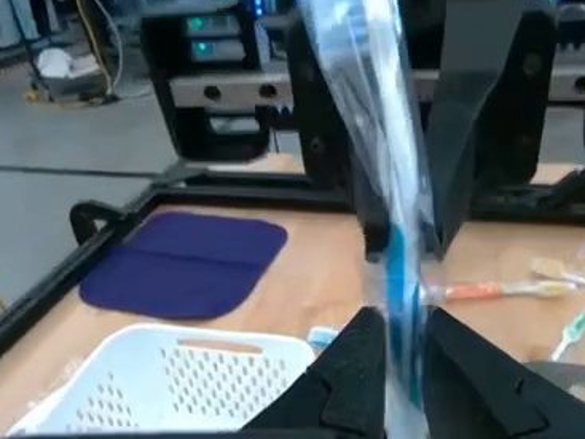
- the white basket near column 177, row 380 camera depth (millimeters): 372
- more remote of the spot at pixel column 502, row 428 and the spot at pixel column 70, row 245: spot at pixel column 70, row 245
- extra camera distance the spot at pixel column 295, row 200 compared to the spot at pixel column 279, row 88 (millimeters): 489
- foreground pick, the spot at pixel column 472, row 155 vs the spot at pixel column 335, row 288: spot at pixel column 472, row 155
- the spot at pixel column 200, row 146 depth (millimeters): 200
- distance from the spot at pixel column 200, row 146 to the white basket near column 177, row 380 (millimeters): 227
